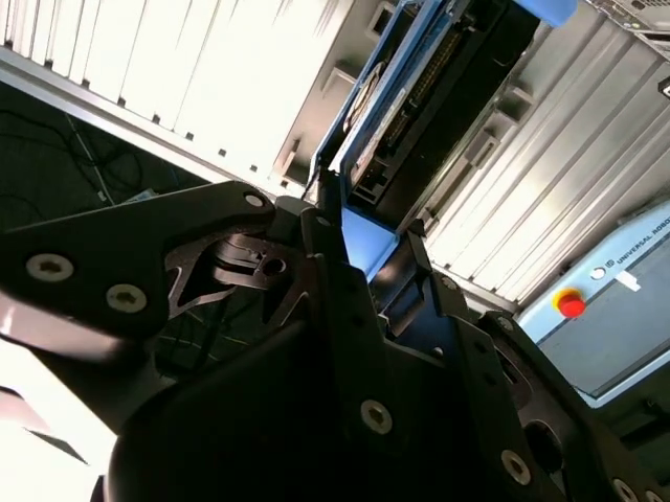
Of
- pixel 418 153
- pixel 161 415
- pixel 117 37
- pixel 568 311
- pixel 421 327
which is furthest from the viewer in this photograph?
pixel 568 311

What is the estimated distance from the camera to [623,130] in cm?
45.5

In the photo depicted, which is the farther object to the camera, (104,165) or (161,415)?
(104,165)

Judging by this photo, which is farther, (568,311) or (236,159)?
(568,311)

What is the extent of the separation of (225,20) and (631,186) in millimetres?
494

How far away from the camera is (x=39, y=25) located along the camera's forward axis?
16.31 inches

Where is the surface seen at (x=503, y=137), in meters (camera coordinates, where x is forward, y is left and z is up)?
(0.450, -0.185, 0.122)

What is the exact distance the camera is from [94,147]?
131.0 centimetres

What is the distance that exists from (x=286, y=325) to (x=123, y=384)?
3.1 cm

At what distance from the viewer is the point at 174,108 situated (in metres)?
0.453

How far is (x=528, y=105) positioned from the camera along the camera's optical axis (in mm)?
405

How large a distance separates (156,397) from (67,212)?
5.341 feet

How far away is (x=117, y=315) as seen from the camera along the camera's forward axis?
6.5 centimetres

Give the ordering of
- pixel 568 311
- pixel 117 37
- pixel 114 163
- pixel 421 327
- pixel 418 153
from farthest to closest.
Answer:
pixel 114 163 > pixel 568 311 > pixel 117 37 > pixel 418 153 > pixel 421 327

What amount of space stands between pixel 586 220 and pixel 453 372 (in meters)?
0.516

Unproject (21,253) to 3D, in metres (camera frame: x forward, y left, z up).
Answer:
(0.066, 0.050, -0.001)

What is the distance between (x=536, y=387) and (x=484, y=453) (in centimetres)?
4.4

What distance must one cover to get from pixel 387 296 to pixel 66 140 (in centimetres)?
149.2

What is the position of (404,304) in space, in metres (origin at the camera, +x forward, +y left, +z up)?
(0.128, -0.022, -0.017)

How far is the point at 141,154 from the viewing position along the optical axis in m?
1.321

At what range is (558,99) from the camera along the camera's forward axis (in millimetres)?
440

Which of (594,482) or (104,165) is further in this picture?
(104,165)

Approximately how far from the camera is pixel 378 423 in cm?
6.7
